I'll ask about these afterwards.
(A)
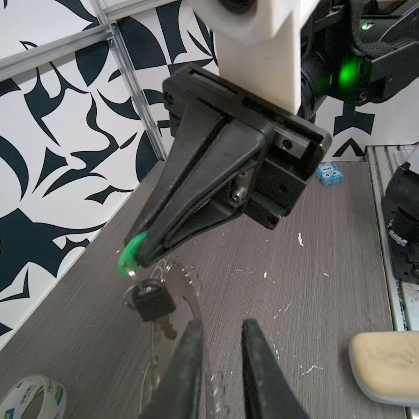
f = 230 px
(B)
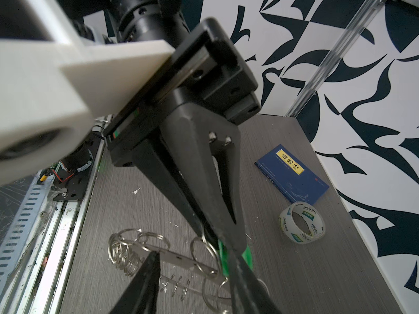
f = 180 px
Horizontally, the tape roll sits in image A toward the left.
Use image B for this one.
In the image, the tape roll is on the right.
